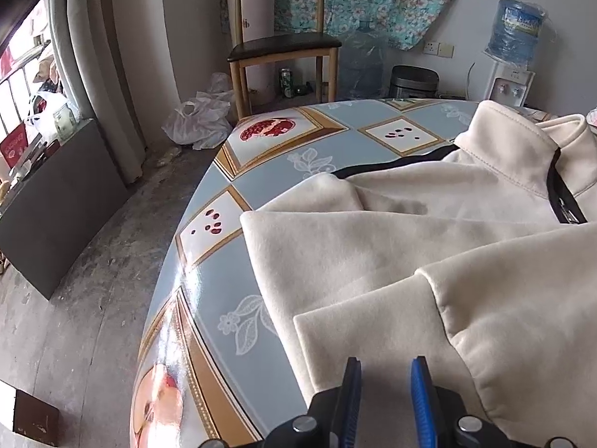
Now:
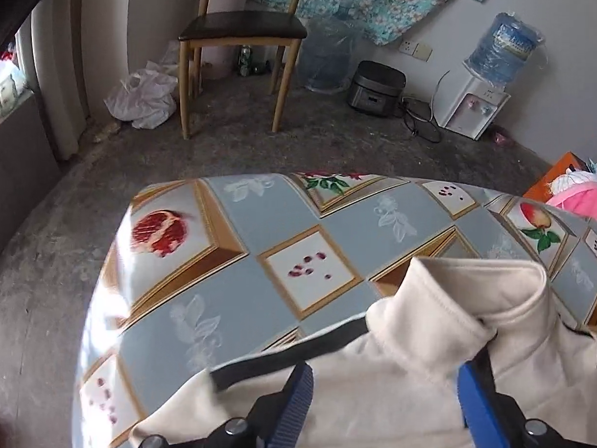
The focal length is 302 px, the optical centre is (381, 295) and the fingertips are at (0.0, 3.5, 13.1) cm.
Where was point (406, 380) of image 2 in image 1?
[499, 185]
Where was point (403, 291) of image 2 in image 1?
[478, 114]
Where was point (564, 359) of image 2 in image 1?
out of view
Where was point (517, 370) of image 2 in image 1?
[591, 193]
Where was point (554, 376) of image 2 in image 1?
out of view
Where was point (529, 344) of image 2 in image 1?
[592, 169]
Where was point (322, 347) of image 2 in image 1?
[423, 158]
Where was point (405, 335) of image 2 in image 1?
[488, 142]
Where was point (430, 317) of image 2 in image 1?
[503, 127]
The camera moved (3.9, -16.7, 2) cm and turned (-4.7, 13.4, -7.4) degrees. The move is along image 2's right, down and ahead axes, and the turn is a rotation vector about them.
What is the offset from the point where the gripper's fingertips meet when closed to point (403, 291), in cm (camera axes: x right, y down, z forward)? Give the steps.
In image 1: (478, 114)
Lens distortion: too large to triangulate
Depth ≈ 20.8 cm
Right of the camera = (x − centre x) × depth ÷ focal length = (403 − 381) × 20.8 ÷ 302 = 1.5 cm
Down from the camera = (y − centre y) × depth ÷ focal length = (291 − 295) × 20.8 ÷ 302 = -0.3 cm
Offset = (right, down, depth) − fingertips = (1.5, -0.3, 20.8) − (0.0, 3.5, 13.1) = (1.5, -3.8, 7.7) cm
Between the fingers? no
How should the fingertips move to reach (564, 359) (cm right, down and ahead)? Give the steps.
In image 1: out of view, so can't triangulate
Depth ≈ 27.9 cm
Right of the camera ≈ 19.9 cm
Down from the camera ≈ 7.0 cm
Offset = (right, down, depth) − fingertips = (19.9, 7.0, 27.9) − (0.0, 3.5, 13.1) = (19.9, 3.5, 14.8) cm
Between the fingers? no
